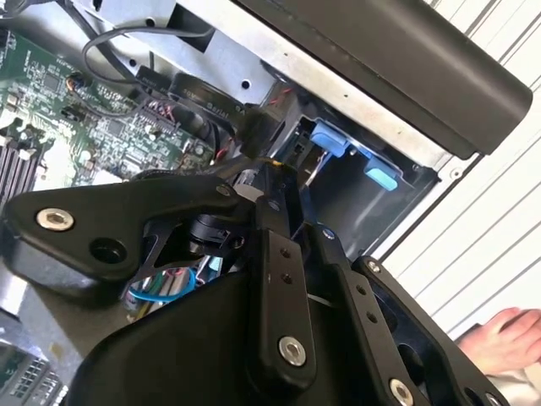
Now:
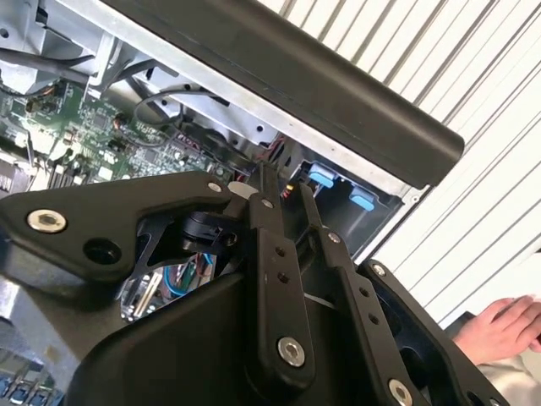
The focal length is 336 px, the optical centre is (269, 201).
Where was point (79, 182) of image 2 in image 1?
[26, 157]
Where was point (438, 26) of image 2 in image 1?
out of view
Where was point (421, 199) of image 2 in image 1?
[464, 173]
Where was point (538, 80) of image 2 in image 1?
out of view
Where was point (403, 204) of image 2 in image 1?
[439, 180]
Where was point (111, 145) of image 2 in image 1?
[65, 113]
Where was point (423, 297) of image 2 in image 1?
[432, 304]
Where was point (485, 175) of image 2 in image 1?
[513, 163]
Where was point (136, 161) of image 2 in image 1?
[98, 134]
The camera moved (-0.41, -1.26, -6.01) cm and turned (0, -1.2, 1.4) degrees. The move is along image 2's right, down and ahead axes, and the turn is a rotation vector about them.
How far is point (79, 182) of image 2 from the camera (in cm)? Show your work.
In image 1: (26, 157)
Lens distortion: small
With the camera's turn undone = (26, 157) rotated by (0, 1.2, -1.4) degrees = (36, 163)
Parallax in x = 36 − 79 = -43 px
Pixels from centre = 36 − 269 = -233 px
Depth = (focal length × move right − pixels from centre × move ahead) ÷ parallax = (336 × (-0.41) − (-233) × (-6.01)) ÷ (-43) = (-137.76 − 1400.33) ÷ (-43) = -1538.09 ÷ (-43) = 35.8 cm
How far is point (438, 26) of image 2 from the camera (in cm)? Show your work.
In image 1: out of view, so can't triangulate
Depth ≈ 30.0 cm
